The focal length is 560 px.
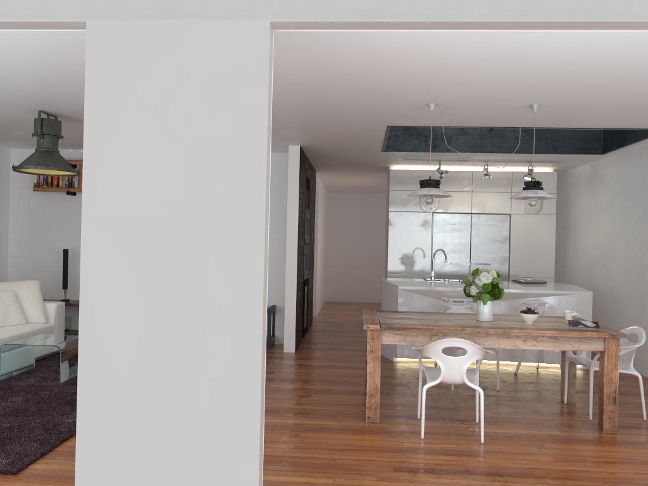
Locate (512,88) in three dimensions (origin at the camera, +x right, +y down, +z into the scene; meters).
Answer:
(1.39, -1.14, 4.12)

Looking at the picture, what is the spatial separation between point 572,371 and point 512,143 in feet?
10.2

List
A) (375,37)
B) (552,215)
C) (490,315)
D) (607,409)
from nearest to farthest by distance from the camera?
(375,37)
(607,409)
(490,315)
(552,215)

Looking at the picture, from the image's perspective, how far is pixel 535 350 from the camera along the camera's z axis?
626cm

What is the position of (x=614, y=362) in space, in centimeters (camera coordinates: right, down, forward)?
(212, 87, 409)

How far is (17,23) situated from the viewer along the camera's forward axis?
244 cm

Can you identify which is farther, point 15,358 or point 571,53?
point 15,358

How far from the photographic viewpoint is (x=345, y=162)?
8.08 meters

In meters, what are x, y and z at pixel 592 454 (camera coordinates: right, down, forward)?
(1.75, 1.38, 3.66)

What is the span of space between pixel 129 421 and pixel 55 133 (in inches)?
150

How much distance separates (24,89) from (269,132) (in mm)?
3104

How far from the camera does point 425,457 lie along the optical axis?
11.6 ft

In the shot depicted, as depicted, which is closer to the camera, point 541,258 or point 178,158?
point 178,158

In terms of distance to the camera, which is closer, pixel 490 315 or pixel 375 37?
pixel 375 37

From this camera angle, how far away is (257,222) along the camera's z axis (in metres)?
2.35

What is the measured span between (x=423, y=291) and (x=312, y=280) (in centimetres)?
298

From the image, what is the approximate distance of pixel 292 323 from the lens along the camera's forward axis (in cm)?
680

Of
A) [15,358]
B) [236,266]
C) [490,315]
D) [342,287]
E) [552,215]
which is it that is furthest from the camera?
[342,287]

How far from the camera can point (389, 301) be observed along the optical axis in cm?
658

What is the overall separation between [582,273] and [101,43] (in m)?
7.09

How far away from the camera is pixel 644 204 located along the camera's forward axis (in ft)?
20.0

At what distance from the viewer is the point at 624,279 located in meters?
6.50

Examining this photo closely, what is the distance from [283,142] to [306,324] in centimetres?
281
